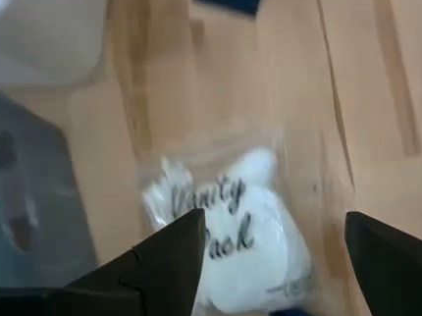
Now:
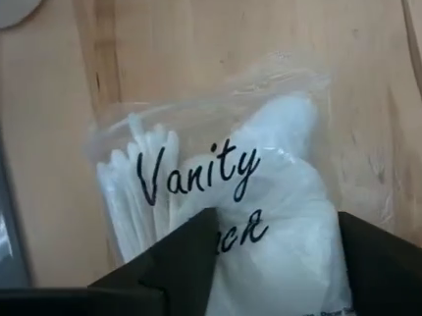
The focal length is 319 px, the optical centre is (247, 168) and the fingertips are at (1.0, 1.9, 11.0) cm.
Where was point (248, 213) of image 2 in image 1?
[239, 221]
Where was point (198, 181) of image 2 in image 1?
[206, 200]
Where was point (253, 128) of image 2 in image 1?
[239, 168]
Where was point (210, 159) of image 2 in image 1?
[214, 187]
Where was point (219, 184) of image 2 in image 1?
[219, 203]
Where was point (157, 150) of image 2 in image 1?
[181, 182]
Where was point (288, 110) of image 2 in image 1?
[259, 159]
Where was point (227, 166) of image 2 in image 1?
[224, 192]
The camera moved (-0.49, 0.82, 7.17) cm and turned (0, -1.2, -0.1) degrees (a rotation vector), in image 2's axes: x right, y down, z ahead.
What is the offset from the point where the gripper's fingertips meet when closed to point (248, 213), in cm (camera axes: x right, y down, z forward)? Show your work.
Match in image 1: (239, 221)
Lens distortion: small
Corrected for the turn = (239, 221) rotated by (0, 1.2, 0.1) degrees = (246, 221)
Disparity in y = 221 − 213 = 8 px, too small to triangulate
Depth ≈ 10.2 cm
Right of the camera = (x − centre x) × depth ÷ focal length = (248 − 247) × 10.2 ÷ 319 = 0.0 cm
Down from the camera = (y − centre y) × depth ÷ focal length = (213 − 168) × 10.2 ÷ 319 = 1.4 cm
From the fingertips = (right, down, depth) − fingertips = (0.0, 1.4, 10.2) − (1.0, 1.9, 11.0) = (-1.0, -0.5, -0.8) cm
Would the fingertips close on that exact spot? yes
